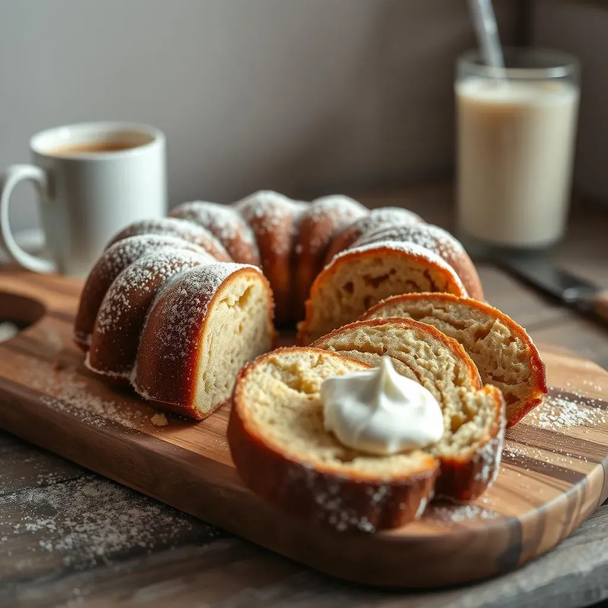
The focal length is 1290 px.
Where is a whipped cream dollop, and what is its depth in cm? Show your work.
Position in the image: (380, 411)
Edges: (322, 398), (442, 424)
Size in the image = sqrt((442 - 322)**2 + (424 - 398)**2) = 123 px
Actual size ~ 5.5 cm
Depth = focal length * actual size / size in the image = 1290 * 5.5 / 123 = 57.7 cm
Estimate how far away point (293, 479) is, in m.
0.549
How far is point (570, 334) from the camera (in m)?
0.783
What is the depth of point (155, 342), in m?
0.652
